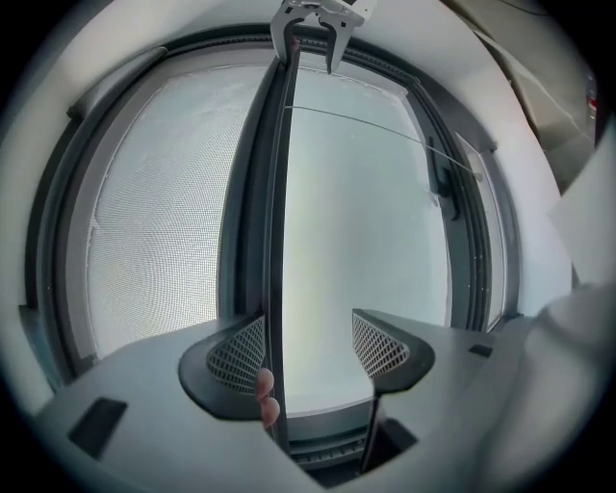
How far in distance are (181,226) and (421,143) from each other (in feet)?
1.724

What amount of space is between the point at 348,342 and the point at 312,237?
15.4 centimetres

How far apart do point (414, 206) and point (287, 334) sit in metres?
0.294

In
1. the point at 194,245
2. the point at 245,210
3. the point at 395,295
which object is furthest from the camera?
the point at 395,295

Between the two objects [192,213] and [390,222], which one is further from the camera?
[390,222]

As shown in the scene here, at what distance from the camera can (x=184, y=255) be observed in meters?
0.154

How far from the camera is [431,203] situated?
241 mm

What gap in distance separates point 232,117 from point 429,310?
50.2 centimetres

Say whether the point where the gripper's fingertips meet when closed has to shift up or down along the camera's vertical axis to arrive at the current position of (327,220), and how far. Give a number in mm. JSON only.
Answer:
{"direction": "up", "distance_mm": 87}

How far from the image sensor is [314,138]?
212mm

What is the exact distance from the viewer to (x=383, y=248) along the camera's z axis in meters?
0.204

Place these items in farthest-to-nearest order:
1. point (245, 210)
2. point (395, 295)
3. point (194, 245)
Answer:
point (395, 295) > point (194, 245) > point (245, 210)

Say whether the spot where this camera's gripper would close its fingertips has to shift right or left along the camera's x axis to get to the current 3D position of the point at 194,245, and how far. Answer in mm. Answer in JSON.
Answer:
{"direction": "left", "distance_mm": 155}

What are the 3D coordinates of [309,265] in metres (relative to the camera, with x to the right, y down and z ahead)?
(0.001, 0.026, 0.181)

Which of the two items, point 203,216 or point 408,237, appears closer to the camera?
point 203,216

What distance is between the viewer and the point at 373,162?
226 millimetres

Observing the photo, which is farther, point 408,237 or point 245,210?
point 408,237

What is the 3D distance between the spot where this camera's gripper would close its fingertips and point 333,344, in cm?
10.5

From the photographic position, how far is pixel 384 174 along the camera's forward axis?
226 mm

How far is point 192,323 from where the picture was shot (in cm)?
14.4

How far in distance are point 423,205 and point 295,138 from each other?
0.264 meters

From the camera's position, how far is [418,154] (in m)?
0.259

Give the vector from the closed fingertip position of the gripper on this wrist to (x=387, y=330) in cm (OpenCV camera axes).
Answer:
(3.8, -0.3, -3.8)

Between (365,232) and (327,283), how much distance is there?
0.298 feet

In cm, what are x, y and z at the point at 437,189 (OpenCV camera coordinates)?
(24.7, -10.8, 21.6)

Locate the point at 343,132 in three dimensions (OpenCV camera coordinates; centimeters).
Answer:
(6.3, -20.8, 22.5)

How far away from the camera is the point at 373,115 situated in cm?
25.4
